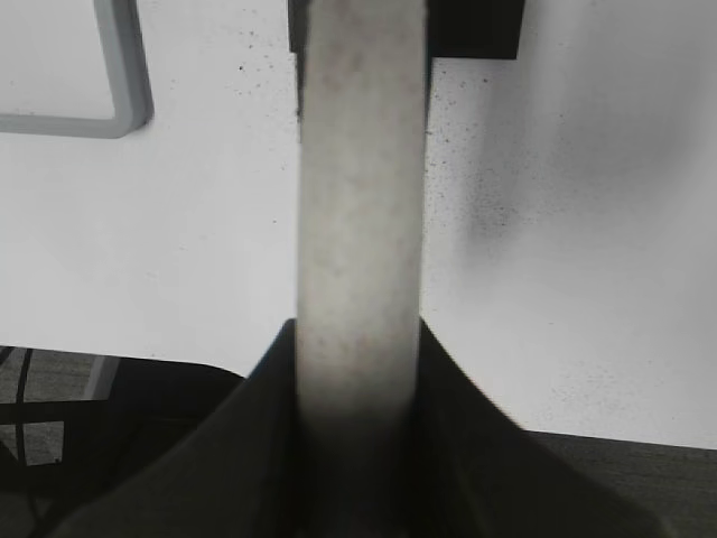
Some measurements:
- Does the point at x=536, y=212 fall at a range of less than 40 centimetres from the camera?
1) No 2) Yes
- 2
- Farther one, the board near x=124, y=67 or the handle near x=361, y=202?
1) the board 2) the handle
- 1
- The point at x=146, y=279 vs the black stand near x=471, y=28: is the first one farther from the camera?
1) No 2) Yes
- 2
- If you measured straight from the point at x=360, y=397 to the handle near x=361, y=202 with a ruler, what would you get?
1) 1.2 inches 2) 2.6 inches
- 1
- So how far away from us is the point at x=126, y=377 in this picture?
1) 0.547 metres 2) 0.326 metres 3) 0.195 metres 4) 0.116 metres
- 1
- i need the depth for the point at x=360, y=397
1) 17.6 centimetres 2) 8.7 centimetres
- 2
